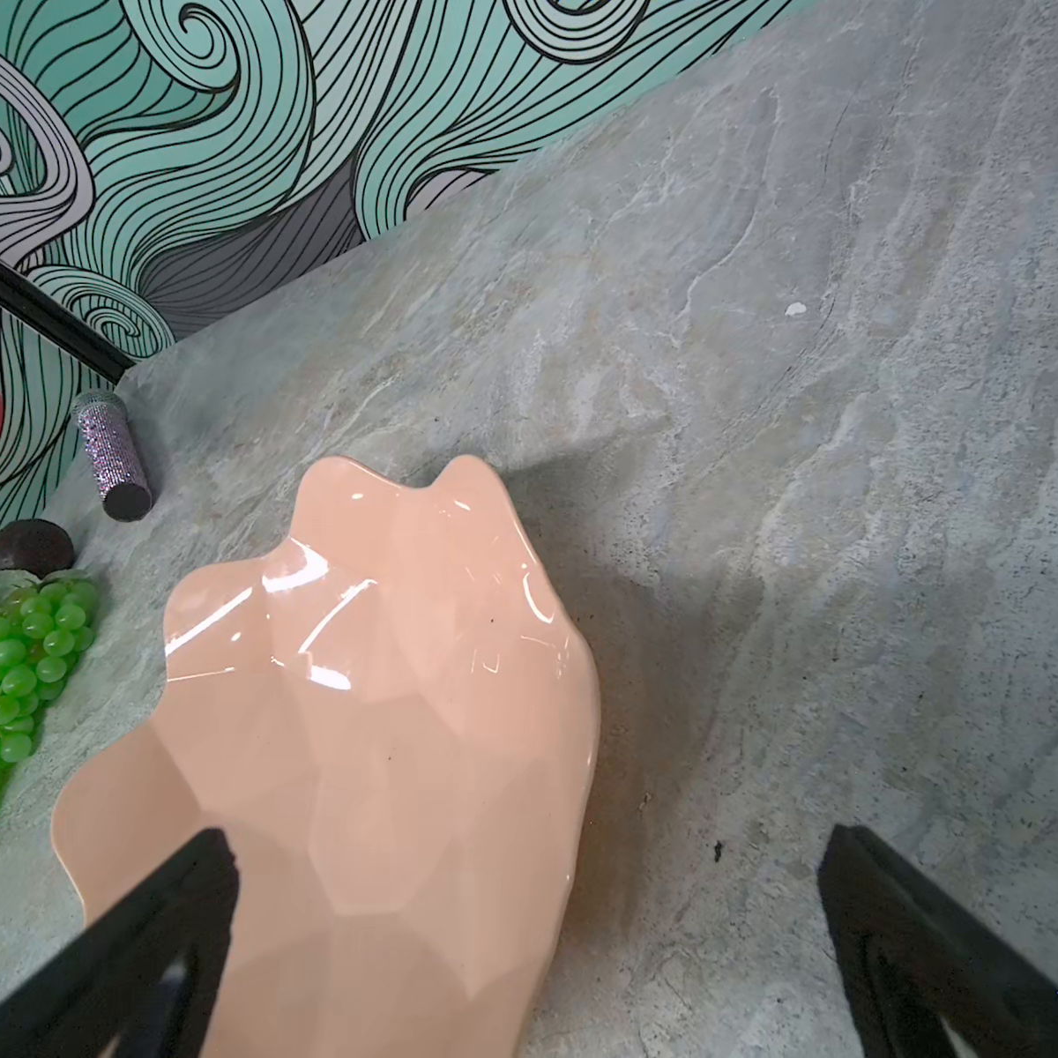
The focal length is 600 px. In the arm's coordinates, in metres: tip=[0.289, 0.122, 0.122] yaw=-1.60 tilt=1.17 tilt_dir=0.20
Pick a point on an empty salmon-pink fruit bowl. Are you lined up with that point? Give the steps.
Empty salmon-pink fruit bowl: pixel (371, 715)
Going straight down, the gripper lands at: (710, 921)
Offset right in the image ≈ -0.139 m
Offset up in the image ≈ 0.081 m
Image right, in the arm's axes = (cos(yaw), sin(yaw)) = (cos(-1.60), sin(-1.60)) = (-0.029, -1.000)
Image up, in the arm's axes = (-sin(yaw), cos(yaw)) = (1.000, -0.029)
Move = offset right × image right + offset up × image up = -0.139 × (-0.029, -1.000) + 0.081 × (1.000, -0.029) = (0.085, 0.137) m
Goal = tip + move = (0.289, 0.122) + (0.085, 0.137) = (0.374, 0.259) m
Distance to move = √(0.085² + 0.137²) = 0.161 m
Lined up (within 0.02 m)? 0.161 ≥ 0.02, so no
